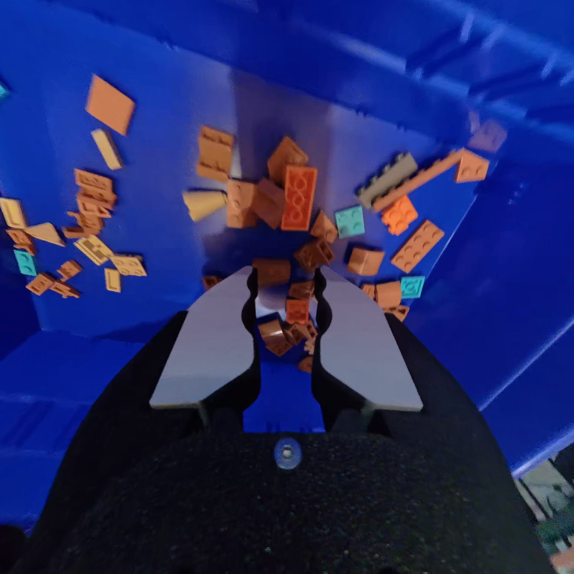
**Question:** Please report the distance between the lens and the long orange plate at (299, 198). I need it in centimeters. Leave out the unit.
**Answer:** 13.1

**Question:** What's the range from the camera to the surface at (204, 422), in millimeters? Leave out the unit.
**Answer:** 64

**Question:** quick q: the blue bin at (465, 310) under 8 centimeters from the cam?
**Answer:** No.

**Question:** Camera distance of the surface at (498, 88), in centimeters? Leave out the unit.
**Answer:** 7.2

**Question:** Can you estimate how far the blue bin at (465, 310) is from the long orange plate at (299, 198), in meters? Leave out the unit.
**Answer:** 0.116

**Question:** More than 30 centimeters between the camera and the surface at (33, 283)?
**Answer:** No.

